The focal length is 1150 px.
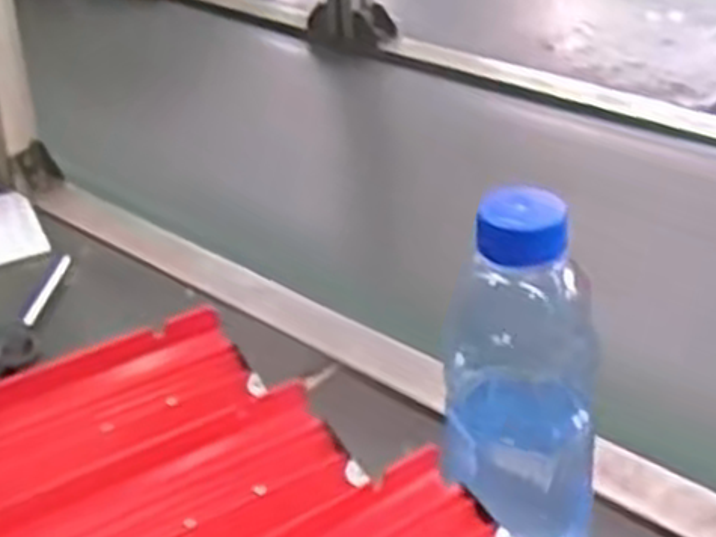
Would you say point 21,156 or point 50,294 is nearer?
point 50,294

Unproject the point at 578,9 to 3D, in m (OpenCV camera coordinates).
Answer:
(0.244, -0.287, 1.265)

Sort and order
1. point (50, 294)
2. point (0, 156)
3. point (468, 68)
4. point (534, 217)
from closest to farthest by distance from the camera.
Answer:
point (534, 217), point (50, 294), point (0, 156), point (468, 68)

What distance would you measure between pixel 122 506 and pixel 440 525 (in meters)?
0.125

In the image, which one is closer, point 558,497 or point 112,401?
point 112,401

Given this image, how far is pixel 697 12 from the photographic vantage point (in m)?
1.236

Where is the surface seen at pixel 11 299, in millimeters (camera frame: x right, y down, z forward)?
(-248, 22, 822)

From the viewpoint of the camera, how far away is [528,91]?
106.7 centimetres

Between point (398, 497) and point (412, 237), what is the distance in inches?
21.14

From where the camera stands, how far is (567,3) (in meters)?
1.277

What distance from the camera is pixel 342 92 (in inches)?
47.90

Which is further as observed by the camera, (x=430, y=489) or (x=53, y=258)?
(x=53, y=258)

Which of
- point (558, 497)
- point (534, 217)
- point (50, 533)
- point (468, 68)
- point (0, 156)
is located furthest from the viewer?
point (468, 68)

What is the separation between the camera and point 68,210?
0.950m

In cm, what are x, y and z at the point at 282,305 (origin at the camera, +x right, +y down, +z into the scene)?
(-5.3, 2.6, 80.4)

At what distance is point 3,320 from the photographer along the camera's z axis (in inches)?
31.86

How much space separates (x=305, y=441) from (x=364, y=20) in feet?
2.606

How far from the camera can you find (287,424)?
0.482m

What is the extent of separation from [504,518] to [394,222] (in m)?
0.443

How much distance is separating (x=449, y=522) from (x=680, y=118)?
66.1cm

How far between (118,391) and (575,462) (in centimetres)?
22.1

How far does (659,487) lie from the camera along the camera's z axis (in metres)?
0.640

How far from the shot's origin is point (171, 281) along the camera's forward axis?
33.69 inches
